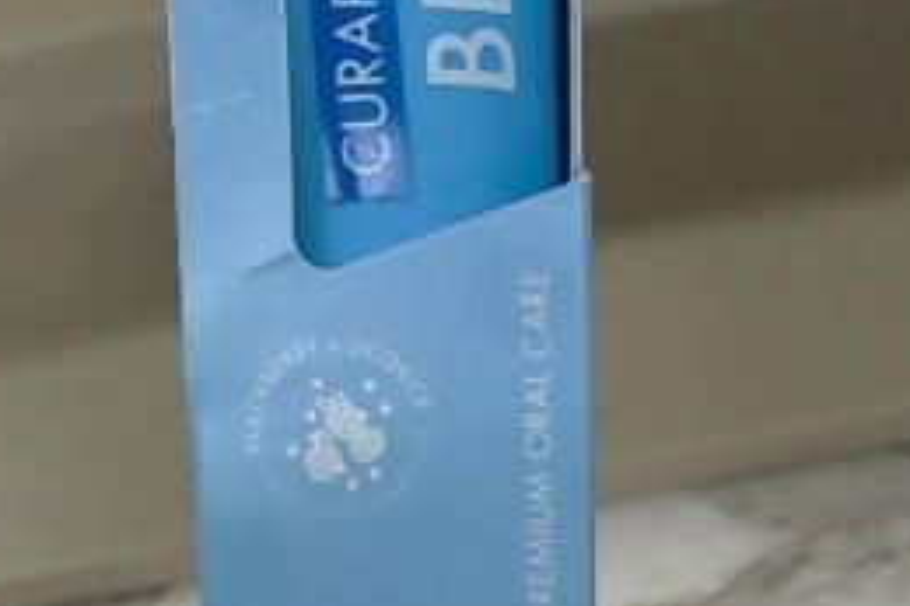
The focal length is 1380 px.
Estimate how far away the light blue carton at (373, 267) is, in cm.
12.6
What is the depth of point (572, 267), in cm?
12.5
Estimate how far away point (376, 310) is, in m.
0.124
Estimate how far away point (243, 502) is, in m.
0.127
